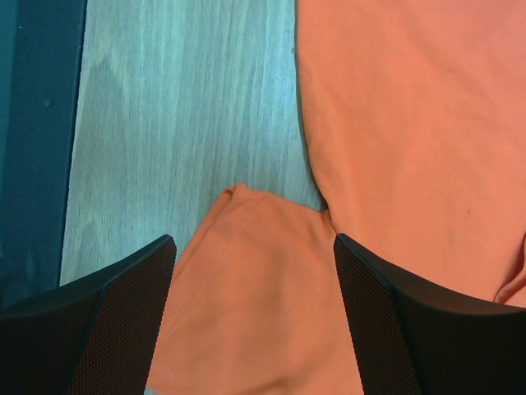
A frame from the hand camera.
Tool tip moves 6 centimetres along its heading. Still short of the cloth at [413, 85] afterwards? Answer yes or no.
yes
Left or right of the claw is the cloth at [413, 85]?
right
